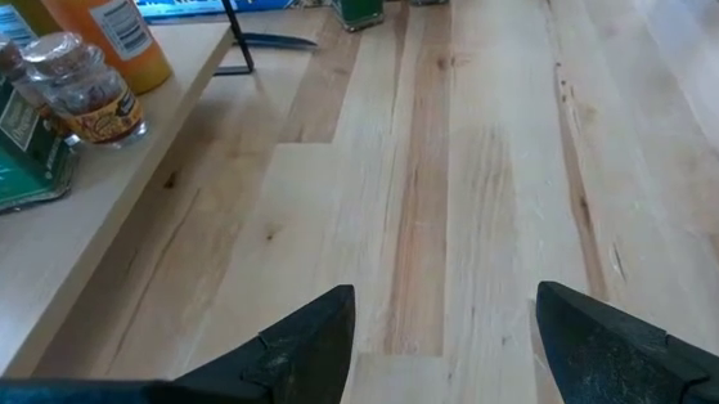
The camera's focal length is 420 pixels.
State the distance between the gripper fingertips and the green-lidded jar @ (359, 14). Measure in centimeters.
Roughly 37.7 cm.
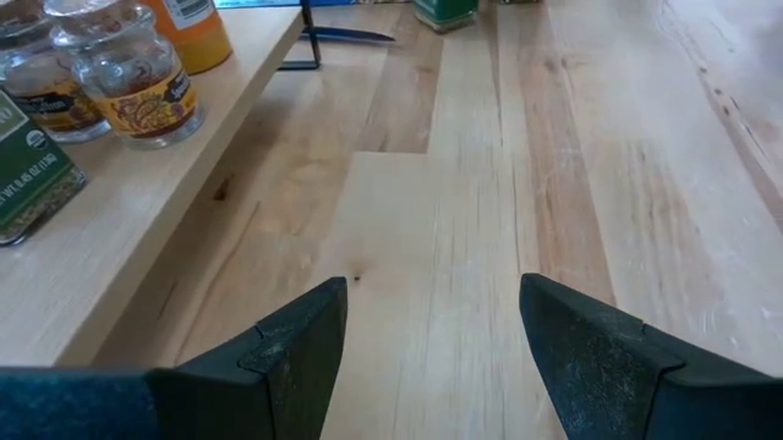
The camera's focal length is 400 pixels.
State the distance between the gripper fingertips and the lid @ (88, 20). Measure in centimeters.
Roughly 16.0 cm.
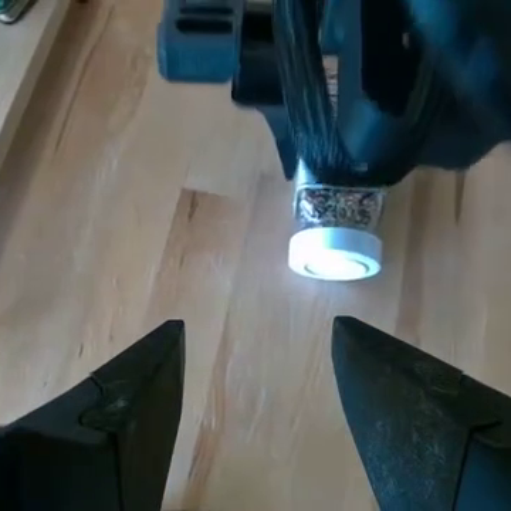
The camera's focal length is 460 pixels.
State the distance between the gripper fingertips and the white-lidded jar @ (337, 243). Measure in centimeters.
Roughly 7.9 cm.
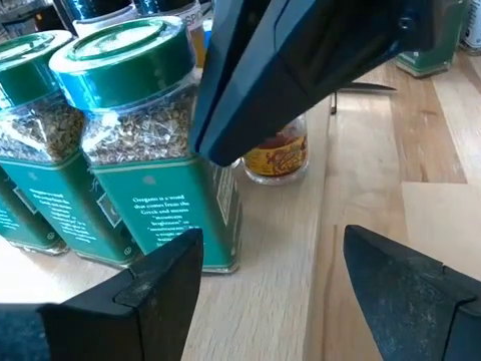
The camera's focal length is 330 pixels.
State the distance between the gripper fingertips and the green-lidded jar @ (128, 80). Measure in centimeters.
Roughly 6.7 cm.
